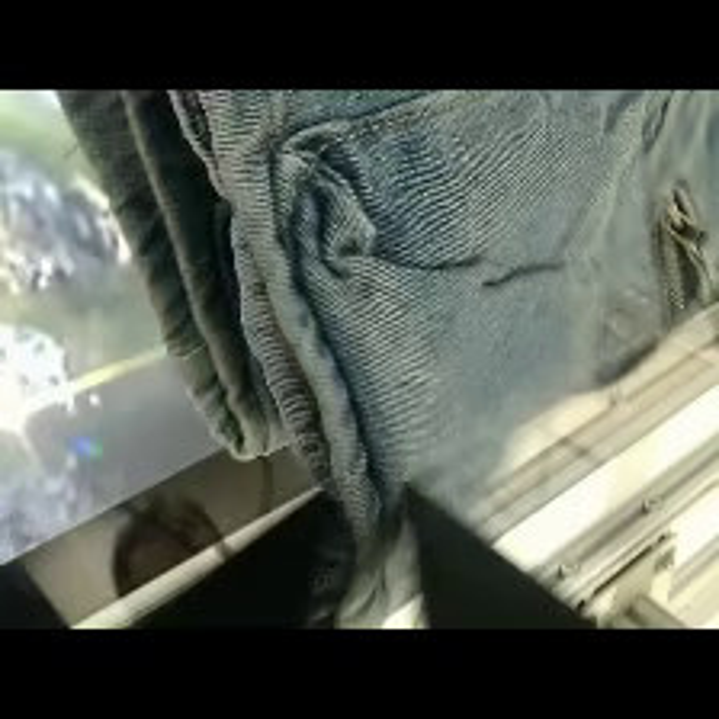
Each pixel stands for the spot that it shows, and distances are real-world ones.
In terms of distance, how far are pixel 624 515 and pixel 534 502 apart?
0.07 meters

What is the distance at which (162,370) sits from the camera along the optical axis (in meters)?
0.23

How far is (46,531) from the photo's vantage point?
9.02 inches

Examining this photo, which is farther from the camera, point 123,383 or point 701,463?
point 701,463

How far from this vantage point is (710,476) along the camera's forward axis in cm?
45.4

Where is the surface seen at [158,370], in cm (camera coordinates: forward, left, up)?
(22.5, 5.1, 0.0)

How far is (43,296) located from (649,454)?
0.34 meters

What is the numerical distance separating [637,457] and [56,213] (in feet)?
1.09

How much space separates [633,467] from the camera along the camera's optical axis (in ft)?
1.36

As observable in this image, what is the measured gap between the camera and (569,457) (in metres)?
0.39

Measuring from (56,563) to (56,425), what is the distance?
4.9 cm

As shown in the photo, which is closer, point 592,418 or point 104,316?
point 104,316

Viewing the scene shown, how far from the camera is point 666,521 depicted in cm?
43.1

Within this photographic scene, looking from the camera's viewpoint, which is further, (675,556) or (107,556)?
(675,556)

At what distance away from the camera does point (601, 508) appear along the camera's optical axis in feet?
1.36

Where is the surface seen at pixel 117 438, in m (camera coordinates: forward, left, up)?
(0.228, 0.065, -0.020)

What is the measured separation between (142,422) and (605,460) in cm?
25.9

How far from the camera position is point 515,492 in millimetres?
371

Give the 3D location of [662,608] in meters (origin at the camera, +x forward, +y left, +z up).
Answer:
(0.442, -0.188, -0.136)

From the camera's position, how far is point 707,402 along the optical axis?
43.3cm

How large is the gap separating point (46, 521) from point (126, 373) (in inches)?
2.02
